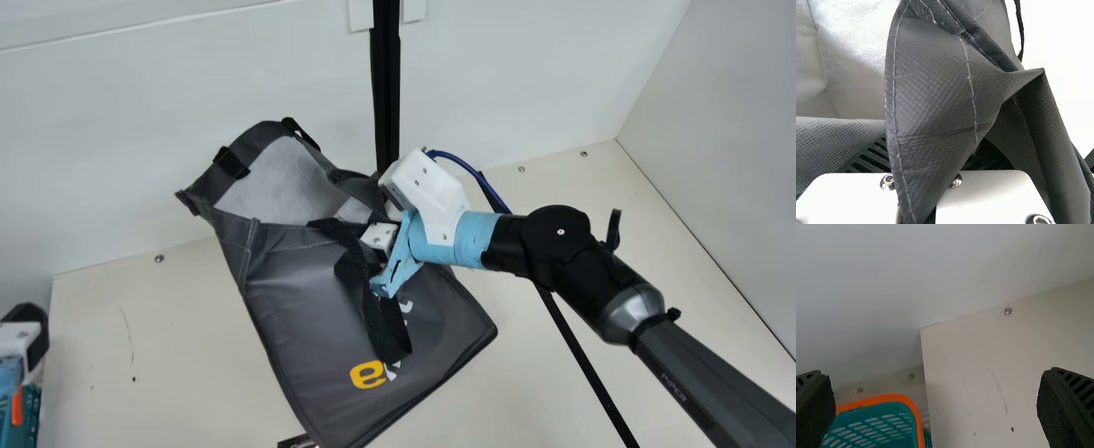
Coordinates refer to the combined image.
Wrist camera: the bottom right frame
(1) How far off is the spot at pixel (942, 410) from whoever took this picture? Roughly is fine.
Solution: 47cm.
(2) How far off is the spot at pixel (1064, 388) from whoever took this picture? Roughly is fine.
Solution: 10cm.
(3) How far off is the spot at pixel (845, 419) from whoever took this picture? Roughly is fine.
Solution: 49cm.
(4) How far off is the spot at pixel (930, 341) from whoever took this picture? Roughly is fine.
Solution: 54cm.
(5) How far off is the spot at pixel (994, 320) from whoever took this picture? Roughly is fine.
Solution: 52cm.
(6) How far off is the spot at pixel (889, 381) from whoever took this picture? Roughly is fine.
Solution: 70cm.
